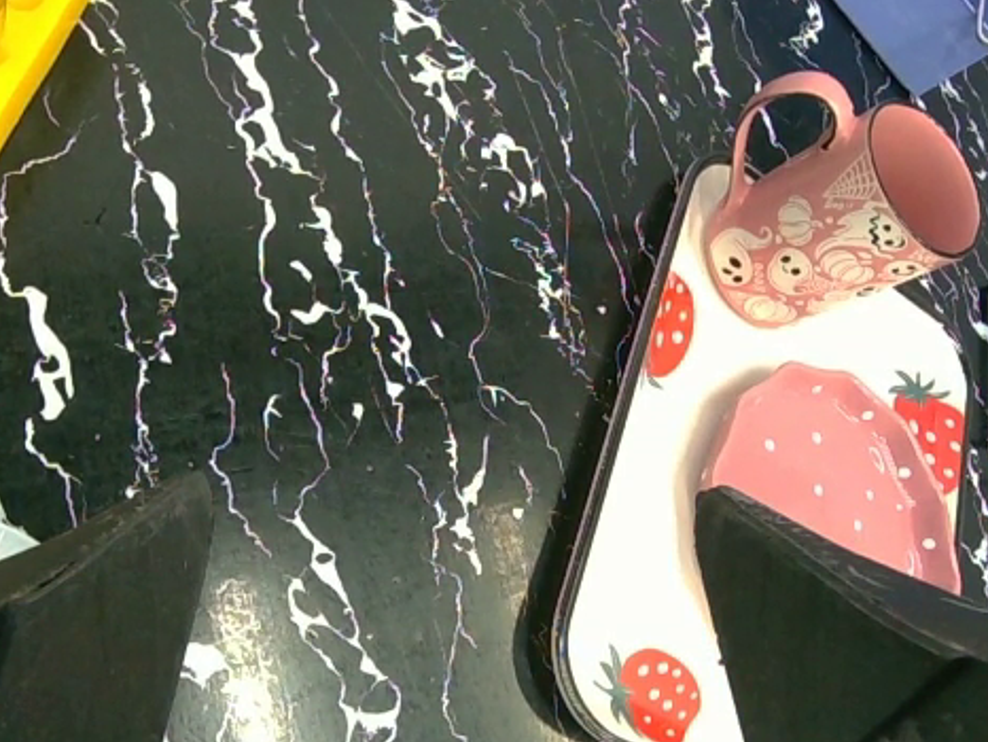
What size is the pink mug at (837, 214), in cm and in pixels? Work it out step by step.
Physical size: about 12.0 cm
Edge pixels: (786, 74), (866, 294)
Size in pixels = sqrt((866 - 786)^2 + (294 - 74)^2) = 234 px
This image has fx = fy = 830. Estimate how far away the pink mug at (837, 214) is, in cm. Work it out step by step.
Distance from the camera = focal length * physical size / size in pixels = 830 * 12.0 / 234 = 42.6 cm
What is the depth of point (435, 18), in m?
0.45
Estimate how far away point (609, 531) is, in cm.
40.0
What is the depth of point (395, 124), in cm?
41.5
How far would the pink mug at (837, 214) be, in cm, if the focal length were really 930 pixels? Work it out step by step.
Distance from the camera = focal length * physical size / size in pixels = 930 * 12.0 / 234 = 47.7 cm
